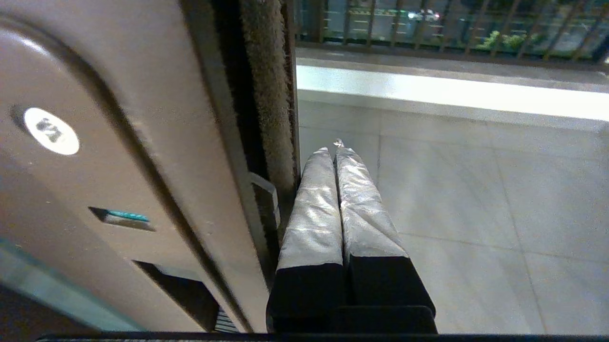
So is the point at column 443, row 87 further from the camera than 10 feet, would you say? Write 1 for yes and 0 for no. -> 0
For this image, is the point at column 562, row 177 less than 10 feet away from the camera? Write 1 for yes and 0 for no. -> 1
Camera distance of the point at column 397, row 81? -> 5.9 feet
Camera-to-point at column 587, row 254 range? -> 4.1 feet
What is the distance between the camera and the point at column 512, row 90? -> 5.5 feet
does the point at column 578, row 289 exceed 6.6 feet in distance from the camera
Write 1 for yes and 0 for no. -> 0
